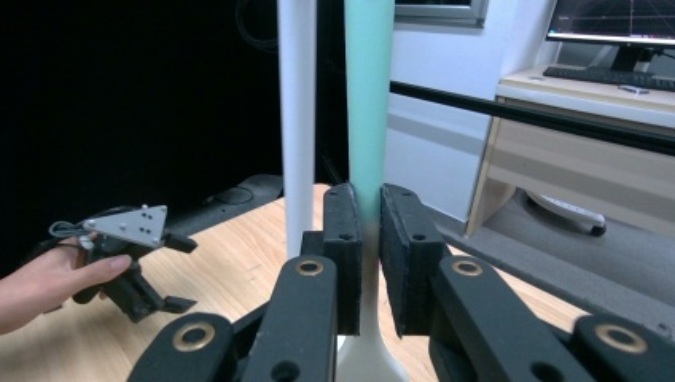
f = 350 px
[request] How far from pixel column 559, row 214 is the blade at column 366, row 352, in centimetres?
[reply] About 192.2 centimetres.
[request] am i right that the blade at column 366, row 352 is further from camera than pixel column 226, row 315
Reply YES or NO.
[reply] NO.
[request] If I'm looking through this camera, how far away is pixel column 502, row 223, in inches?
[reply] It's roughly 69.8 inches from the lens.
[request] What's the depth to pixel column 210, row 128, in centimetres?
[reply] 165.0 centimetres, roughly.
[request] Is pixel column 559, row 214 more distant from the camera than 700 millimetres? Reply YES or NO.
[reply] YES.
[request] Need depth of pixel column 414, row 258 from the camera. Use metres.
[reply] Looks like 0.076 metres.
